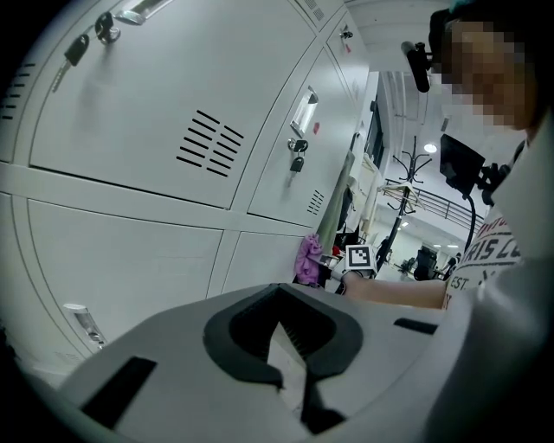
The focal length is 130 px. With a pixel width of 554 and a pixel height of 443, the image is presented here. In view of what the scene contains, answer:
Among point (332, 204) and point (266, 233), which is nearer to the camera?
point (266, 233)

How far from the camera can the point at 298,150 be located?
199 mm

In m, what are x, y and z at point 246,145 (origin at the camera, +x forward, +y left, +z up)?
(0.160, 0.043, 0.103)

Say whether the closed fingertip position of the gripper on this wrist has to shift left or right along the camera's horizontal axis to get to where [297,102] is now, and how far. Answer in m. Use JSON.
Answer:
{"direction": "right", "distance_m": 0.026}

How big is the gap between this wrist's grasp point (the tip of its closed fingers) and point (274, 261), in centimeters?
21.5

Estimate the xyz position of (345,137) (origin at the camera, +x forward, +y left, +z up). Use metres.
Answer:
(0.346, -0.215, 0.270)

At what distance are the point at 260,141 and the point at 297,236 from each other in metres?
0.250

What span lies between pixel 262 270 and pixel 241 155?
247 mm

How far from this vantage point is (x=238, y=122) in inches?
5.43

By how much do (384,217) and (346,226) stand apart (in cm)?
575.3

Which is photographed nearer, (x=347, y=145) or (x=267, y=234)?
(x=267, y=234)

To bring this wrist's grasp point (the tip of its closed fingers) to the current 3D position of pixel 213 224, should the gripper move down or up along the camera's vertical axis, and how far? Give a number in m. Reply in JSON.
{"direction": "up", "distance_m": 0.049}

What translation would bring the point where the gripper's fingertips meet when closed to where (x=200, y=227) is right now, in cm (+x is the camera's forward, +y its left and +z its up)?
(4.9, 11.1, 4.6)

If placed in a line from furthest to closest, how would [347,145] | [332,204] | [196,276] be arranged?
1. [332,204]
2. [347,145]
3. [196,276]

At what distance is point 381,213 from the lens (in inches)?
197.36

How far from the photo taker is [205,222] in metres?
0.162

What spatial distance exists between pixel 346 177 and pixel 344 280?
0.821m

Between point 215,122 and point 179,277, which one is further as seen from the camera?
point 179,277

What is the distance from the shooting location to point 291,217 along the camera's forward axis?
29.6cm

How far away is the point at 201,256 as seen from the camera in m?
0.174

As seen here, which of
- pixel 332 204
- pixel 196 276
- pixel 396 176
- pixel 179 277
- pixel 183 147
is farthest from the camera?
pixel 396 176

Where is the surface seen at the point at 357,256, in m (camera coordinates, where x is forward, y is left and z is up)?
(0.290, -0.196, -0.087)

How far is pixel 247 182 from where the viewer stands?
18.4 centimetres

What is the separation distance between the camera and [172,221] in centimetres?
13.1

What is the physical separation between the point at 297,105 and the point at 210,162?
7.14 inches

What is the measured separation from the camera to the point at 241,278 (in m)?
0.255

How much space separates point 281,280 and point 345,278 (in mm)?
194
